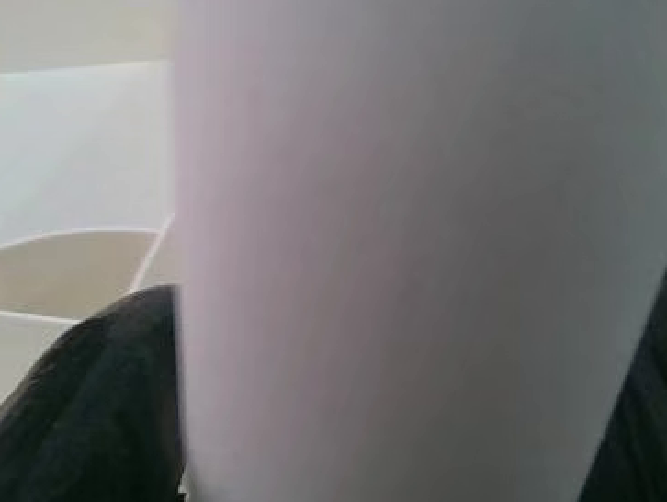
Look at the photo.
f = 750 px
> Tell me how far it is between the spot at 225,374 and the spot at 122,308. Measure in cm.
2.3
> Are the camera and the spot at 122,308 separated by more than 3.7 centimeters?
Yes
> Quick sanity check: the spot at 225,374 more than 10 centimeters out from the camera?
No
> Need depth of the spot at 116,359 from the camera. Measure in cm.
6.9
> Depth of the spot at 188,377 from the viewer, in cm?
7.0
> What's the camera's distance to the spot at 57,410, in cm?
6.5
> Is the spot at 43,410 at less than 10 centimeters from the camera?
Yes
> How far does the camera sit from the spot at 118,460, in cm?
6.5
